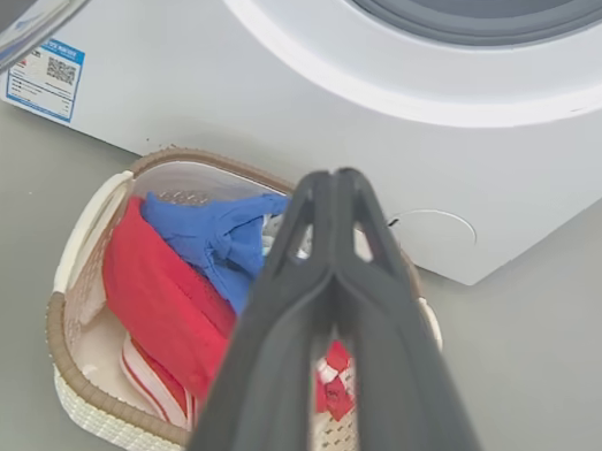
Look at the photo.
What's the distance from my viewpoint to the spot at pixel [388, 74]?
Depth: 50.6 centimetres.
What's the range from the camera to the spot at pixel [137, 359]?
Somewhere near 51.4 centimetres.
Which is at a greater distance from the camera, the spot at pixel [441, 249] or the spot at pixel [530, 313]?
Farther: the spot at pixel [530, 313]
